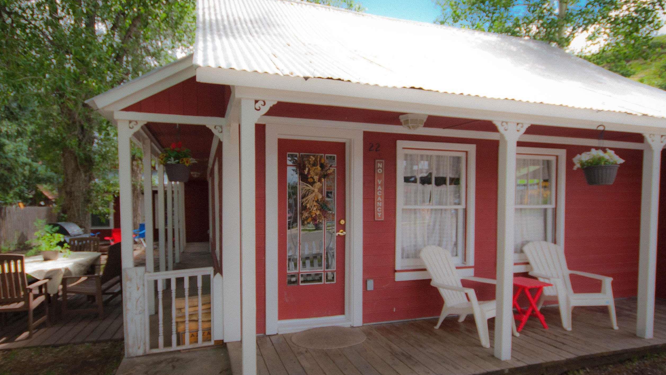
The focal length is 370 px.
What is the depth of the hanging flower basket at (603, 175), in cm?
367.2
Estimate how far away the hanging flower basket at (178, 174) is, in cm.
414.1
